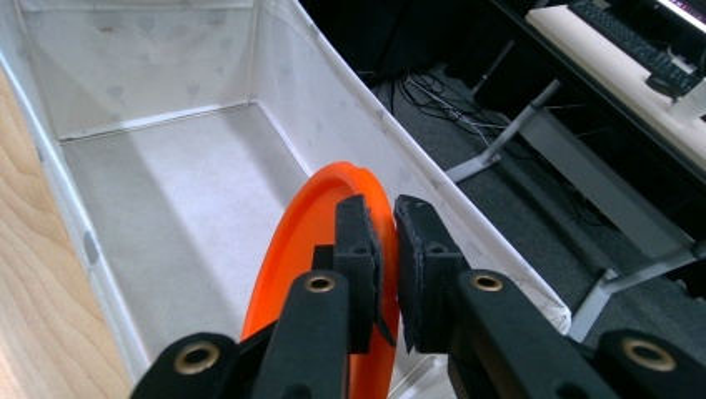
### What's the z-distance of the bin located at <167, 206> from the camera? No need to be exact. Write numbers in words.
forty-two centimetres

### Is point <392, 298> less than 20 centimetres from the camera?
yes

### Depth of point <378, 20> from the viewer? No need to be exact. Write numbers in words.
one hundred forty-seven centimetres

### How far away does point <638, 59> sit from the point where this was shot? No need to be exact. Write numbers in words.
one hundred six centimetres

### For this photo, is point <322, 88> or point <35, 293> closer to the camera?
point <35, 293>

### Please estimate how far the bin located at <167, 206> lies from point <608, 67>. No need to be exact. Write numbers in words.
one hundred nine centimetres

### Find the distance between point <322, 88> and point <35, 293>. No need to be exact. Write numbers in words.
thirty-six centimetres

